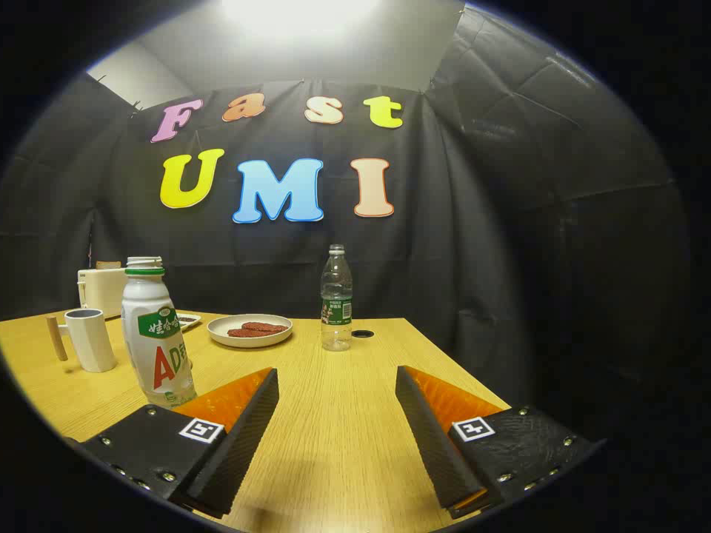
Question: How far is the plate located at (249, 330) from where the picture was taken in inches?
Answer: Approx. 18.6 inches

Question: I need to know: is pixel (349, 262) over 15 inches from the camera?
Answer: Yes

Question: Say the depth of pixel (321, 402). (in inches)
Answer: Approx. 9.7 inches

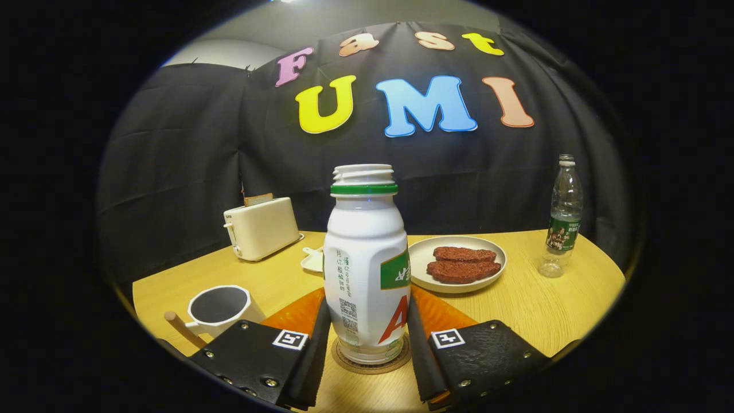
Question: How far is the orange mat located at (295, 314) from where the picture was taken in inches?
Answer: Approx. 3.6 inches

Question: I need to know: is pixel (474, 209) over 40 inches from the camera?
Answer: No

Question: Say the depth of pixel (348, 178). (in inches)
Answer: Approx. 3.8 inches

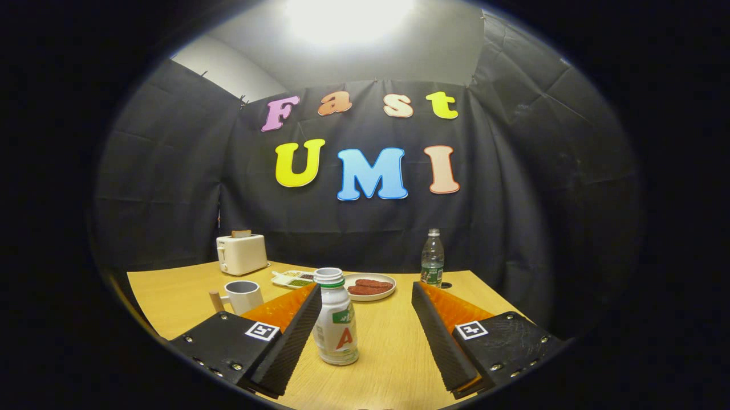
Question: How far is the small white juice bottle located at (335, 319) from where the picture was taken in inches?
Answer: Approx. 7.3 inches

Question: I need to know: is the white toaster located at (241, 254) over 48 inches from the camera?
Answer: No

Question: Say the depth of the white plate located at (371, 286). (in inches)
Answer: Approx. 20.7 inches

